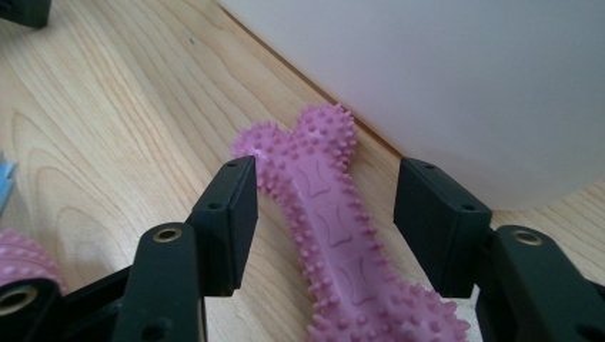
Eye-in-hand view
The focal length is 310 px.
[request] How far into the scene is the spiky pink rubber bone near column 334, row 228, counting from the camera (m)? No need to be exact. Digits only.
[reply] 0.09
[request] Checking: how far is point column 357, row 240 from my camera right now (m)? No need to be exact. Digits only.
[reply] 0.10
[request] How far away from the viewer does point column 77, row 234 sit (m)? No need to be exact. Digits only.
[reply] 0.14
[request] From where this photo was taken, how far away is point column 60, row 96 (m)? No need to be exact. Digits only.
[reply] 0.18
